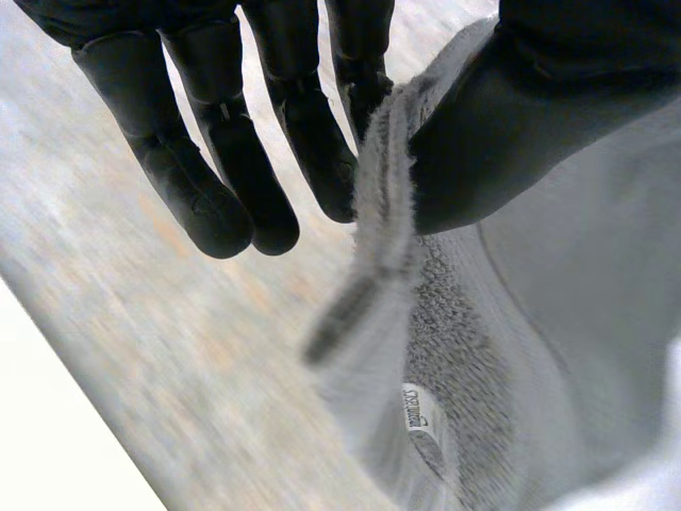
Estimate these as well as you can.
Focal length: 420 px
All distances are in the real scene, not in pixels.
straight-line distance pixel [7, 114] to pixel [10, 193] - 12.8 centimetres
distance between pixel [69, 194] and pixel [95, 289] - 15.0 centimetres
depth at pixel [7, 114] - 63.8 centimetres
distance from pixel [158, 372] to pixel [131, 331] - 6.9 centimetres
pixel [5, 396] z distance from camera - 56.0 centimetres
